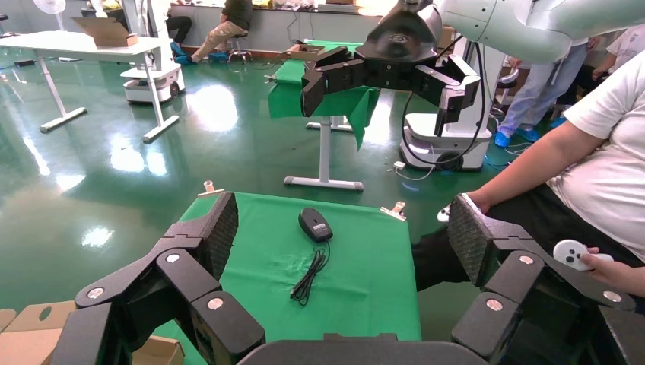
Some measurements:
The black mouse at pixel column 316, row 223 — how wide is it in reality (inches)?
Around 2.5 in across.
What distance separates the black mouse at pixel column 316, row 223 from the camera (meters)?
0.831 m or so.
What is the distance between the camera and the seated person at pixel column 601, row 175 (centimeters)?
The seated person at pixel column 601, row 175 sits about 59.1 cm away.
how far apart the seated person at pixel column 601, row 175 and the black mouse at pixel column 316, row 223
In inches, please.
My estimate is 23.0 in.
